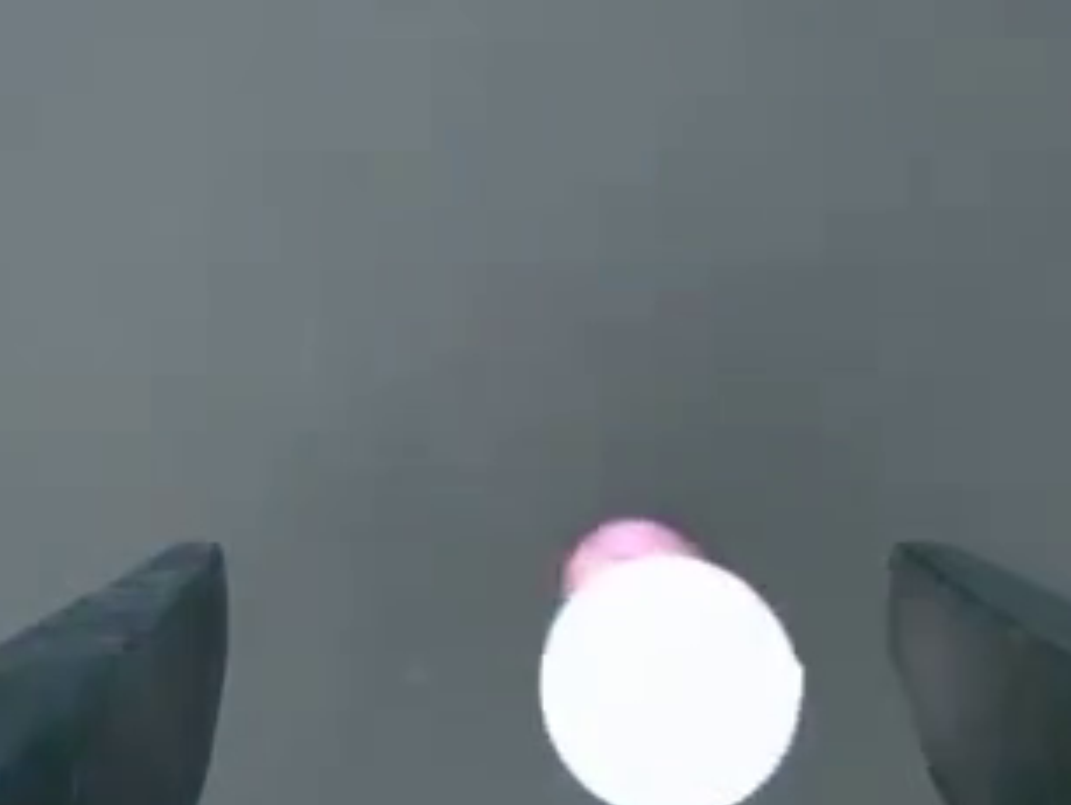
From the lens, the pink bottle near (666, 677) is about 12 cm away.
The pink bottle near (666, 677) is roughly 3 cm across.
